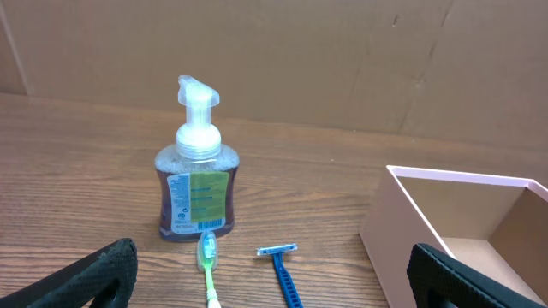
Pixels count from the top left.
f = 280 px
Input: Need depth of pixel (361, 206) from the camera. Give it in cm. Number only.
Output: 39.3
Input: Need depth of pixel (511, 137) from the camera. Give it in cm. Number only.
Output: 69.1
Input: Need depth of pixel (153, 209) from the camera. Give it in cm. Number only.
Output: 33.8
Input: Need depth of pixel (187, 85) from the camera. Give it in cm. Number only.
Output: 24.7
Input: Need depth of pixel (77, 29) from the camera. Give it in cm. Number only.
Output: 49.3
Input: Need depth of pixel (89, 16) from the camera. Give it in cm. Number only.
Output: 48.4
Input: In this picture, how far from the camera is pixel (272, 180)? Give it in cm. Number only.
Output: 42.2
